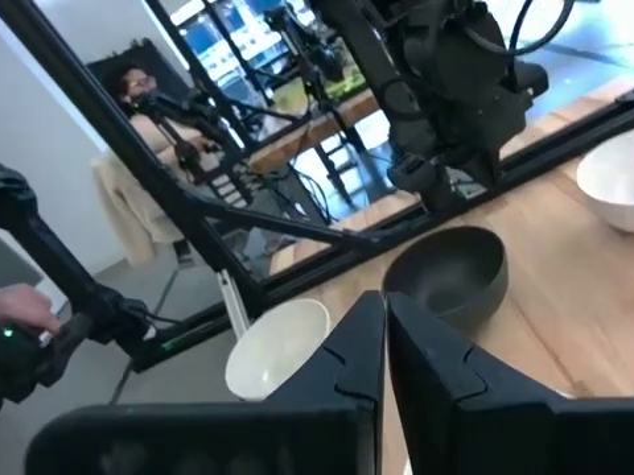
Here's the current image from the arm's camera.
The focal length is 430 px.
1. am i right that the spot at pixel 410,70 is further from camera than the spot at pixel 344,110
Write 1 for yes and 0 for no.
0
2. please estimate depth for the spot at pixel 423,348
0.073 m
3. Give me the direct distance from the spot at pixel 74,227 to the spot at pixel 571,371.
4.332 m
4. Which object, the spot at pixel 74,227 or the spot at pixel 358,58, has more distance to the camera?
The spot at pixel 74,227
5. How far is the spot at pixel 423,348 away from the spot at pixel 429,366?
0.006 m
